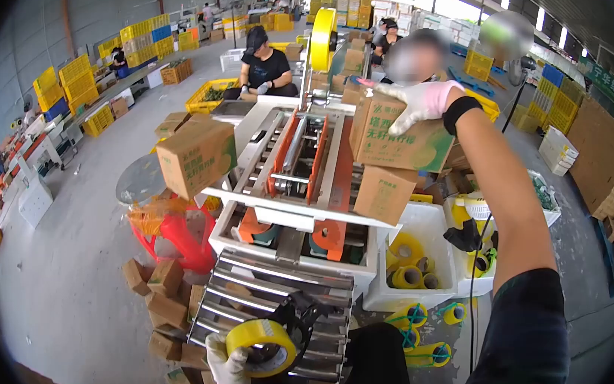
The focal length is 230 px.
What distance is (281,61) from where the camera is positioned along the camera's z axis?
195.6 centimetres

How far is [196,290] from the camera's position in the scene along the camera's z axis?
0.887m

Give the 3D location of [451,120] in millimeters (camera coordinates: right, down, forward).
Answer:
(190, -93, 245)

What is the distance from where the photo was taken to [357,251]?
3.225 ft

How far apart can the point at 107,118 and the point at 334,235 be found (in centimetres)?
419.0

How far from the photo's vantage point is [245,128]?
767 mm

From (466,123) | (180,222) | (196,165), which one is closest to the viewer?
(466,123)

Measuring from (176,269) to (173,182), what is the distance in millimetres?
742

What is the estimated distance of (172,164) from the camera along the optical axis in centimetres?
43.4

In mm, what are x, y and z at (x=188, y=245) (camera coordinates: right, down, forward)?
(-569, 258, 967)

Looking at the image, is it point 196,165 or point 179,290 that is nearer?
point 196,165

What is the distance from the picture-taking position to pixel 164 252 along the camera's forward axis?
1.178m

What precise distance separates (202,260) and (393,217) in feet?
3.245

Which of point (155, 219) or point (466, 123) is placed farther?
point (155, 219)

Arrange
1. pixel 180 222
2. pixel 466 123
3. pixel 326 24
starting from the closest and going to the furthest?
pixel 466 123
pixel 326 24
pixel 180 222

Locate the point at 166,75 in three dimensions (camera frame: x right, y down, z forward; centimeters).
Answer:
(-275.6, -220.6, 338.4)

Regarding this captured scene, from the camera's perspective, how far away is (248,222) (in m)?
0.636

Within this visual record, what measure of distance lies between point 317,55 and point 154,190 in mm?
759

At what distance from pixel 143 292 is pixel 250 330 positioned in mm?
1089

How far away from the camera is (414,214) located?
1.179 metres

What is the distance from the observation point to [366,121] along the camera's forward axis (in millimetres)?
346

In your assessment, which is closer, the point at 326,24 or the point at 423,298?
the point at 326,24

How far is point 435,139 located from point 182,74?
14.992ft
